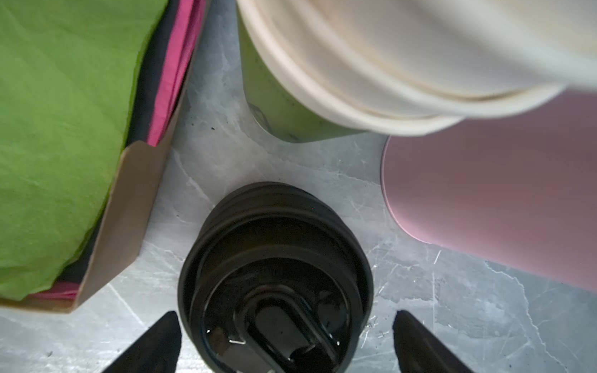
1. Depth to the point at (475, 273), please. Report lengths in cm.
21 cm
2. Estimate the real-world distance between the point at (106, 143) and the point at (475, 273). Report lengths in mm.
274 mm
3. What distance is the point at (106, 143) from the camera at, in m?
0.10 m
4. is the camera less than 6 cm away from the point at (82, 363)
No
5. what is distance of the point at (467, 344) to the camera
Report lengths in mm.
212 mm
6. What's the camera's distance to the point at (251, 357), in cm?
10 cm
